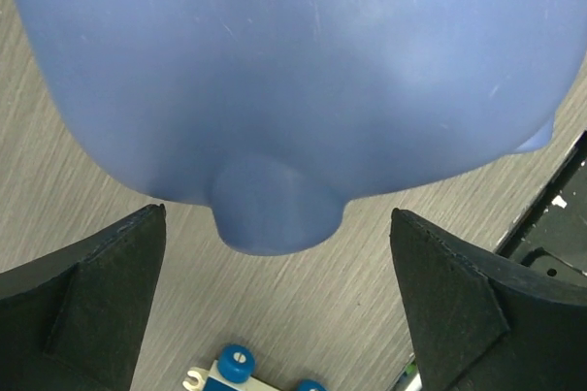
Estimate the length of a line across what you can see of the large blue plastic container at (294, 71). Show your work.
Physical span ≈ 14.6 cm
Edges: (50, 92), (567, 92)
Apparent span = 567 − 50 = 517 px
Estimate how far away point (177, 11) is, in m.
0.095
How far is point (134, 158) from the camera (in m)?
0.119
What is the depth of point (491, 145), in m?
0.112
